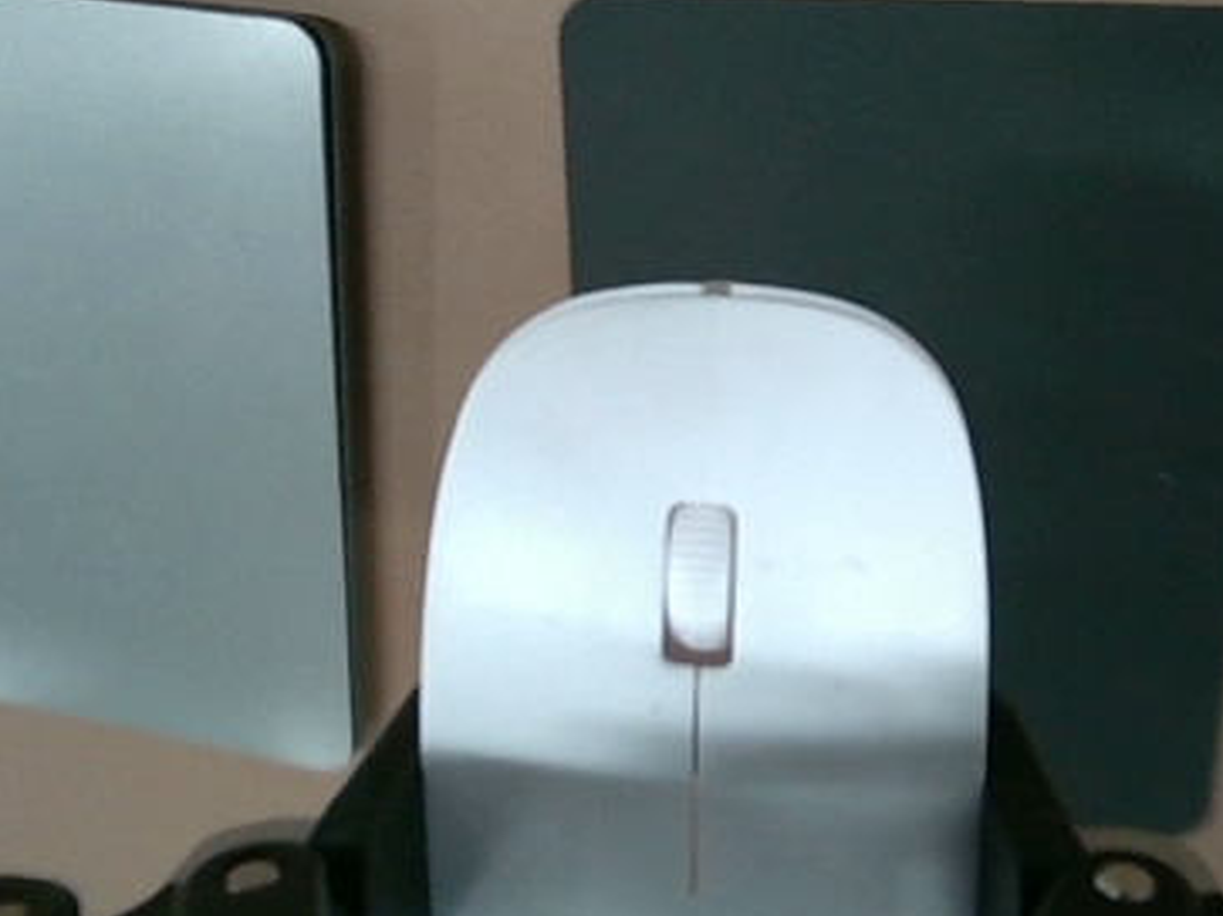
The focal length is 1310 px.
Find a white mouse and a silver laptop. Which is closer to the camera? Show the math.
White mouse: pixel (707, 637), depth ≈ 12.7 cm
Silver laptop: pixel (25, 393), depth ≈ 35.1 cm
Comparison: 12.7 < 35.1
Closer to the camera: white mouse
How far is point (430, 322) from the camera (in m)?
0.331
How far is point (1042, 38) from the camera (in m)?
0.281
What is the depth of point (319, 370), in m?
0.330
